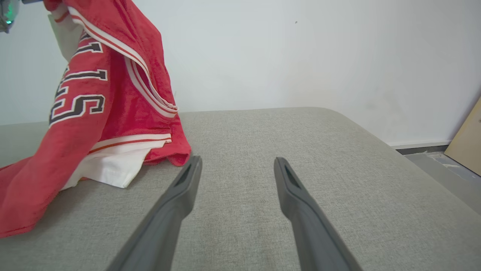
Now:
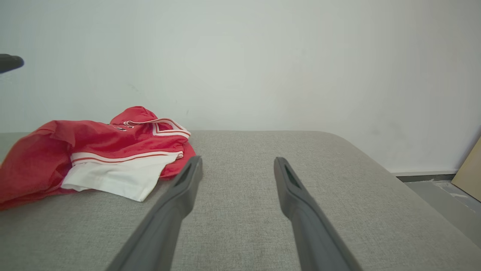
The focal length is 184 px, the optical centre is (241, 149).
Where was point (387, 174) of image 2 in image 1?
[386, 146]
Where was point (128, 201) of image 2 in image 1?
[112, 188]
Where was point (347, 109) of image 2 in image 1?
[342, 83]
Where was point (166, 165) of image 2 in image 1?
[151, 149]
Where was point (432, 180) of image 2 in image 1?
[425, 151]
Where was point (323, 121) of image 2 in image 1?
[317, 96]
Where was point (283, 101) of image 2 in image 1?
[275, 77]
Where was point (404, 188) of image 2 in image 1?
[403, 159]
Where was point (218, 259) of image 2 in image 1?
[212, 243]
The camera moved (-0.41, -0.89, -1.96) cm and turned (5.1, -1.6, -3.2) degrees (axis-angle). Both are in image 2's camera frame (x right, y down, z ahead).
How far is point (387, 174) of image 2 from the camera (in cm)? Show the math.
In image 1: (386, 146)
Lens distortion: small
With the camera's turn undone = (386, 146) rotated by (-5.1, 1.6, 3.2) degrees = (395, 171)
Parallax in x = 395 − 387 = 8 px, too small to triangulate
Estimated depth ≈ 34.6 cm
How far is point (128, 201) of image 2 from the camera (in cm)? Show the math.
In image 1: (112, 188)
Lens distortion: small
With the camera's turn undone = (112, 188) rotated by (-5.1, 1.6, 3.2) degrees = (114, 197)
Parallax in x = 114 − 128 = -14 px
Pixels from centre = 114 − 241 = -127 px
Depth = (focal length × move right − pixels from centre × move ahead) / parallax = (184 × (-0.41) − (-127) × (-1.96)) / (-14) = (-75.44 − 248.92) / (-14) = -324.36 / (-14) = 23.2 cm
